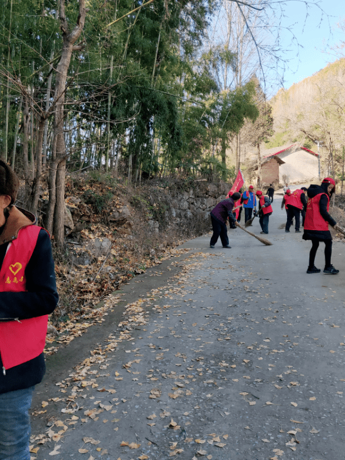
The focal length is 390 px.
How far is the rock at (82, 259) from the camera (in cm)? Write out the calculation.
Edge pixels: (73, 259), (91, 259)
Physical size ~ 36.9 cm
Size in pixels = 91 - 73 = 18 px
Distance = focal length * physical size / size in pixels = 390 * 36.9 / 18 = 799.5 cm
